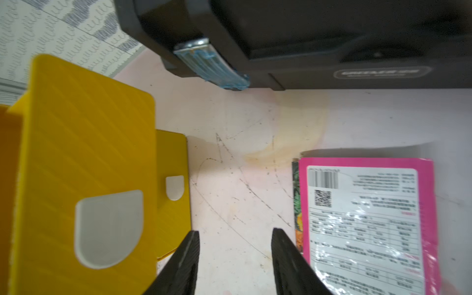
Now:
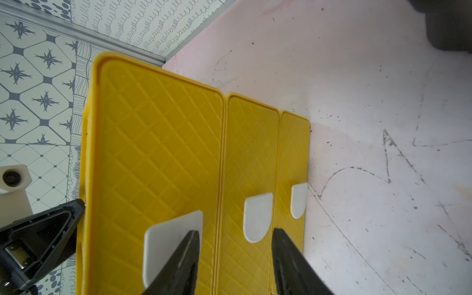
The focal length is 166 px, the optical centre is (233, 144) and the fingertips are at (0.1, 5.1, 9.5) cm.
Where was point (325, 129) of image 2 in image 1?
[193, 138]
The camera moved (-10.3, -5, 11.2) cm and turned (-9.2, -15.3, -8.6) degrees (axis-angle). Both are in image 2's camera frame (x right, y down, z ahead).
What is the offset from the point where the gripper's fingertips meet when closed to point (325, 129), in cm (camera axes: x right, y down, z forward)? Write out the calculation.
Match in image 1: (193, 138)
Lens distortion: small
With the camera's turn undone = (193, 138) rotated by (9.2, 15.3, 8.6) degrees = (241, 109)
Shift in x = 241 - 325 = -84 px
Pixels from centre = 241 - 233 = 8 px
Depth = (focal length · move right - pixels from centre · move ahead) / shift = (166 · (-10.3) - 8 · 11.2) / (-84) = (-1709.8 - 89.6) / (-84) = -1799.4 / (-84) = 21.4 cm
Right of the camera = (x - centre x) · depth / focal length = (325 - 233) · 21.4 / 166 = 11.9 cm
Down from the camera = (y - centre y) · depth / focal length = (129 - 144) · 21.4 / 166 = -1.9 cm
From the fingertips = (right, down, depth) - fingertips = (11.9, -1.9, 21.4) - (0.1, 5.1, 9.5) = (11.8, -7.0, 11.9) cm
Between the fingers? no
